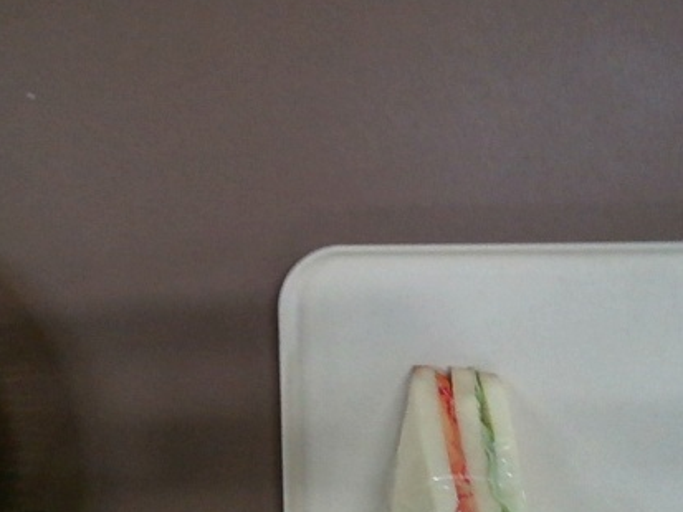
Camera distance of the point at column 678, row 14 (cm)? Just the number. -> 33.2
Work out how far the brown tabletop located at column 255, row 80 is from the camera's viewpoint. Report lengths in cm. Just the number. Don't guess: give "null" if it isn't shown. -> 34.3
